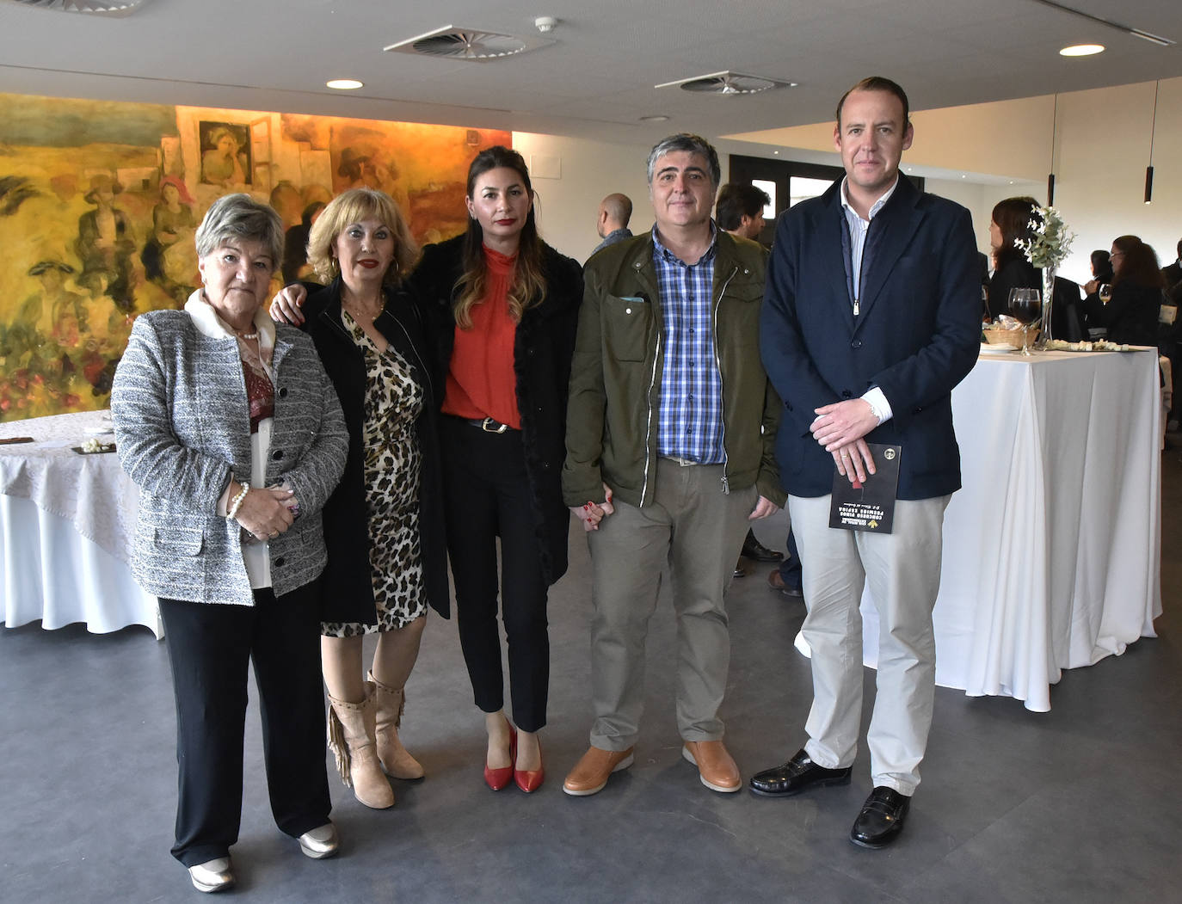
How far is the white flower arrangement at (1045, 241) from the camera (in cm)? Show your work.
Edges: (1059, 211), (1033, 266)
Physical size ≈ 24.8 cm
Size in pixels = √((1059 - 1033)² + (266 - 211)²) = 61 px
Focal length ≈ 960 px
Distance = focal length · physical size / size in pixels = 960 · 24.8 / 61 = 390.3 cm
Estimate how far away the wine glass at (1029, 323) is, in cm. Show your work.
Edges: (1024, 288), (1026, 355)
Physical size ≈ 25.8 cm
Size in pixels = √((1026 - 1024)² + (355 - 288)²) = 67 px
Distance = focal length · physical size / size in pixels = 960 · 25.8 / 67 = 369.7 cm
